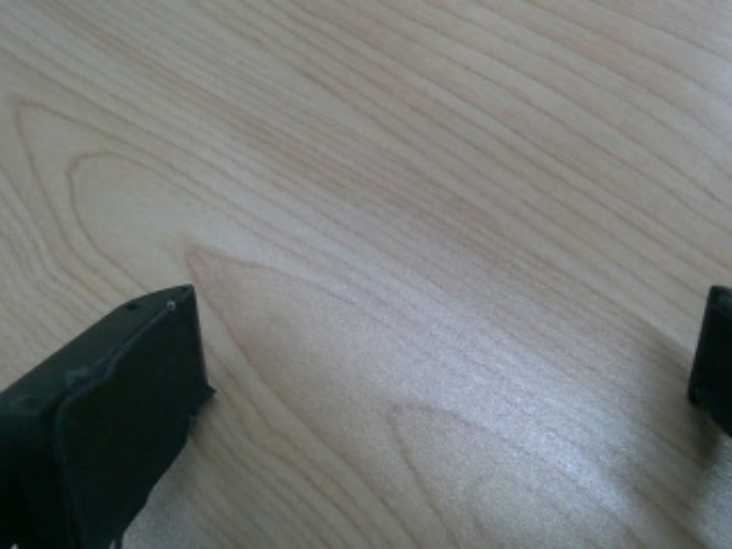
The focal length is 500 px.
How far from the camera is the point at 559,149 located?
12.0 centimetres

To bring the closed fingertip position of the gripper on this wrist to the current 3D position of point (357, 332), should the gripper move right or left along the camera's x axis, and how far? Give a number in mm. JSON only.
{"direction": "left", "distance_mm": 18}

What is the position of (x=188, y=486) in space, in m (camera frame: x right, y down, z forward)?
(-0.032, 0.038, 0.092)

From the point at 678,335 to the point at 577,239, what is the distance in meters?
0.03

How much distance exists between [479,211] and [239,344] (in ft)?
0.20

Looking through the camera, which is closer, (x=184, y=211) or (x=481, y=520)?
(x=481, y=520)

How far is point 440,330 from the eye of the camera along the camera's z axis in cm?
10.2

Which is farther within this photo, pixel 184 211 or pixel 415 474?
pixel 184 211

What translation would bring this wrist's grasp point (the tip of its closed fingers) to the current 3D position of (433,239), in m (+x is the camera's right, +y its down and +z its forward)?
(-0.002, -0.014, 0.000)

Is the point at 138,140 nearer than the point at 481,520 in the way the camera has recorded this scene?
No

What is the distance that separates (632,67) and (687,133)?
1.00 inches

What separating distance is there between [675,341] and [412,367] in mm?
54

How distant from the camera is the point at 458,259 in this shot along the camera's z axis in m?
0.11

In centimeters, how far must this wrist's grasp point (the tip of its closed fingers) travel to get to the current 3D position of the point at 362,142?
4.5

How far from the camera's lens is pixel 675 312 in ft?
0.33

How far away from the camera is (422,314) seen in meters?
0.10

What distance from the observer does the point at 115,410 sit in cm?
6.4

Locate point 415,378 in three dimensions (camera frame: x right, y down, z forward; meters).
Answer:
(0.010, 0.020, 0.098)

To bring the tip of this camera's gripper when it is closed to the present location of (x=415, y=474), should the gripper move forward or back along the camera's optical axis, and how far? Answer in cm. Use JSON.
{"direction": "back", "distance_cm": 2.2}

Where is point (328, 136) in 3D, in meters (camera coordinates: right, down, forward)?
(-0.009, -0.035, 0.127)

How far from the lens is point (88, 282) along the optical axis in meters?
0.11

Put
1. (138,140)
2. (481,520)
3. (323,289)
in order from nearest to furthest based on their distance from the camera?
(481,520) < (323,289) < (138,140)

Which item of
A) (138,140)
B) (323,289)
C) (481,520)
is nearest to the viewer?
(481,520)

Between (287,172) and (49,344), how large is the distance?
0.06 metres

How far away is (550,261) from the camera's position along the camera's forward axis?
10.7cm

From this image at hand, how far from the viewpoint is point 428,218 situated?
0.11 meters
